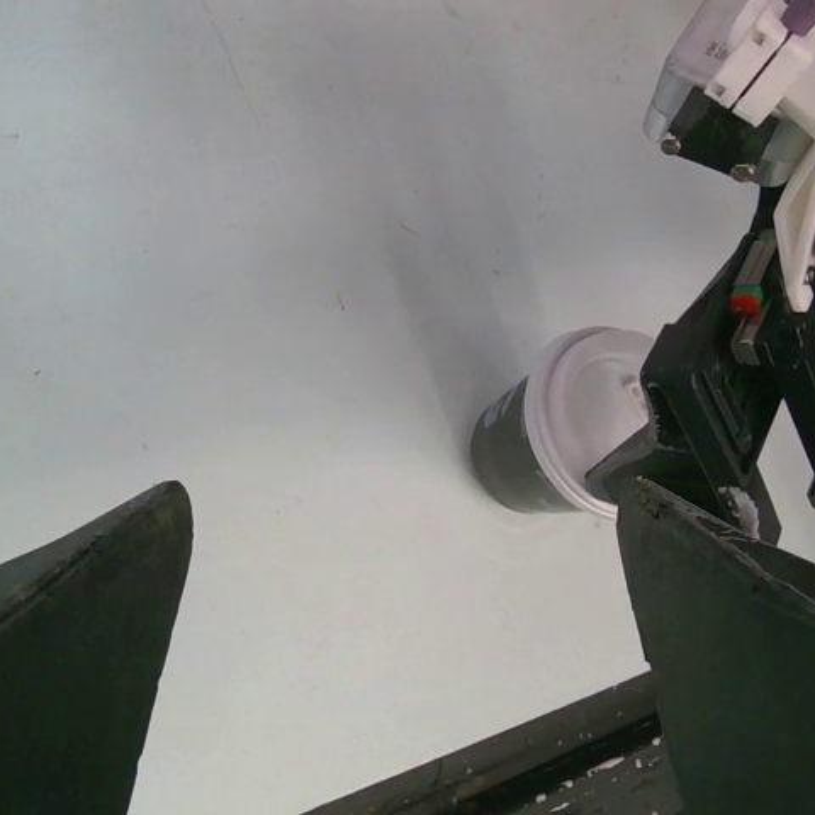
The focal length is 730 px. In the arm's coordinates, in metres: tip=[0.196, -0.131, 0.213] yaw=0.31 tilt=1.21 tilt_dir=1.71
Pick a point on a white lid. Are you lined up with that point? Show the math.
White lid: at (584, 403)
Spot straight below the gripper: (222, 570)
Offset right in the image ~ 0.132 m
Offset up in the image ~ 0.069 m
Image right, in the arm's axes = (cos(yaw), sin(yaw)) = (cos(0.31), sin(0.31)) = (0.952, 0.305)
Image up, in the arm's axes = (-sin(yaw), cos(yaw)) = (-0.305, 0.952)
Move = offset right * image right + offset up * image up = 0.132 * (0.952, 0.305) + 0.069 * (-0.305, 0.952) = (0.105, 0.106) m
Goal = tip + move = (0.196, -0.131) + (0.105, 0.106) = (0.301, -0.025) m
Distance to move = sqrt(0.105**2 + 0.106**2) = 0.149 m
Lined up (within 0.02 m)? 0.149 >= 0.02, so no
